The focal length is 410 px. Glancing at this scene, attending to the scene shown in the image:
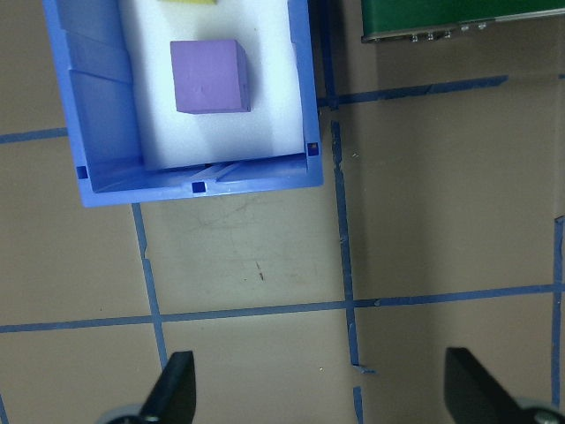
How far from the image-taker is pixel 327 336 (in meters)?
0.505

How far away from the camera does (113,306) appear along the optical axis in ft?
1.698

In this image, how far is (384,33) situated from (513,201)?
0.789 feet

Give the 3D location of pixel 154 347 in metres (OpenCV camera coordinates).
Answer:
(-0.169, 0.174, 0.526)

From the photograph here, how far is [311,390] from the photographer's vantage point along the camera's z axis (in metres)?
0.523

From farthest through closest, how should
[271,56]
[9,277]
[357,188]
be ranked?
[9,277]
[357,188]
[271,56]

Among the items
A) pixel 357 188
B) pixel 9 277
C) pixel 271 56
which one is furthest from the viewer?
pixel 9 277

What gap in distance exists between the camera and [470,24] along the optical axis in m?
0.359

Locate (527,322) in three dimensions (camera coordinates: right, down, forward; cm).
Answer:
(28.6, 13.1, 48.3)

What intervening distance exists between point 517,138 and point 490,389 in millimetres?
400

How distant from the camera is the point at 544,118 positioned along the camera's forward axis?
1.423 ft

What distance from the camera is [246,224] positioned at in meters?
0.482

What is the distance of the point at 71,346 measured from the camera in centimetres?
53.5

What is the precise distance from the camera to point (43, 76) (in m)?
0.463

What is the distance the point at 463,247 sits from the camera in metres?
0.469

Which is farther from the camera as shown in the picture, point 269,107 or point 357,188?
point 357,188

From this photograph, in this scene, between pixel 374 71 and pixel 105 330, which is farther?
pixel 105 330

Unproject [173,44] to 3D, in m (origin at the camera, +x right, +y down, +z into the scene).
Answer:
(-0.098, -0.147, 0.357)

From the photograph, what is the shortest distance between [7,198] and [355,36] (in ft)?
1.477

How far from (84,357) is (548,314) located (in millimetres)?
581

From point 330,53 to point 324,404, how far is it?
426 millimetres

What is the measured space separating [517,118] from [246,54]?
294 millimetres

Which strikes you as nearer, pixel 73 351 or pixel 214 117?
pixel 214 117
